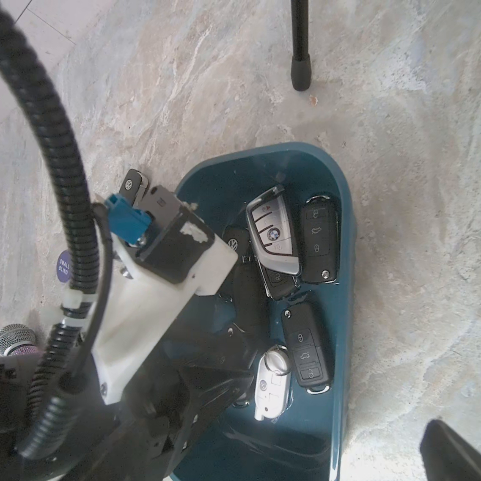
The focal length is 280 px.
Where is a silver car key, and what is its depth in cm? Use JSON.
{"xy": [267, 212], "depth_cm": 24.7}
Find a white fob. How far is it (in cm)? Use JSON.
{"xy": [273, 377], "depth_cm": 25.0}
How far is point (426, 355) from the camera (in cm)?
20.7
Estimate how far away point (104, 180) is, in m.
0.434
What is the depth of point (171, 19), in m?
0.381
